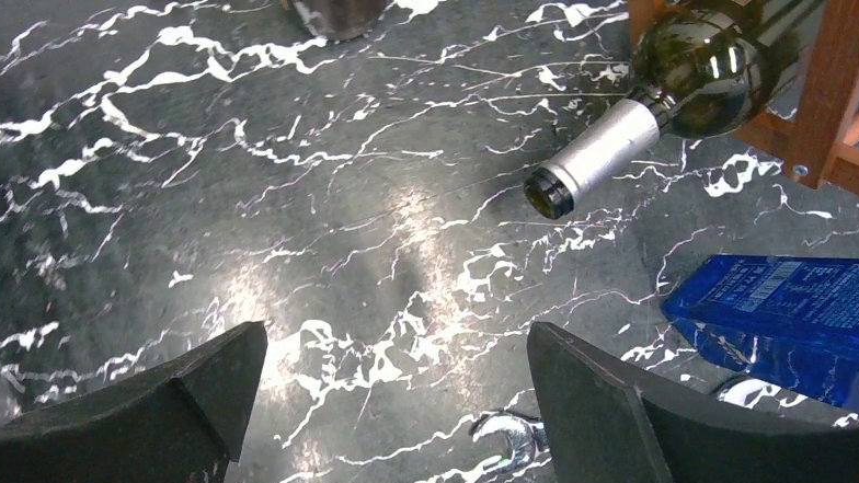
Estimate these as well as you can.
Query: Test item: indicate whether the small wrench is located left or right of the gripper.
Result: Right
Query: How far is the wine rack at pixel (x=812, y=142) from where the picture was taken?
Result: 235 mm
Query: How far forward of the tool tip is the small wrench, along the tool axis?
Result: 45 mm
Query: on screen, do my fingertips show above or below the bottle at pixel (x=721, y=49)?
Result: Below
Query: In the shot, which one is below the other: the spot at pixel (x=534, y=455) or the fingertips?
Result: The spot at pixel (x=534, y=455)
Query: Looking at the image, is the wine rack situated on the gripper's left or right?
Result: Right
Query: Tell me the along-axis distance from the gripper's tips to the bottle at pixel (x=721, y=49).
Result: 145 mm
